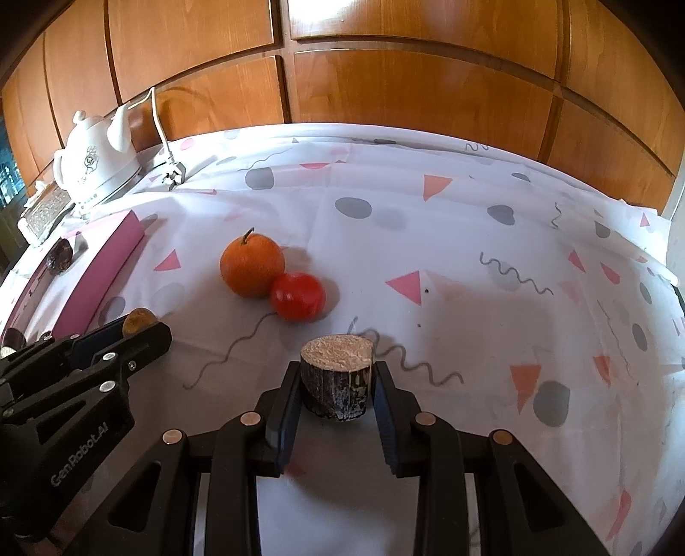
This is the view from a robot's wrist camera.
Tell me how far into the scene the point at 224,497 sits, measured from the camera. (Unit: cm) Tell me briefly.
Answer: It's about 4.5cm away.
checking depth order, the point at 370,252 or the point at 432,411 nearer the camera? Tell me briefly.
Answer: The point at 432,411, it seems.
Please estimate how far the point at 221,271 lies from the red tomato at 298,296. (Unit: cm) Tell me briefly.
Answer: It comes to 5.1cm.
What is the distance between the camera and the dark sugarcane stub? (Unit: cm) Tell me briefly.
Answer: Approximately 9.9cm.
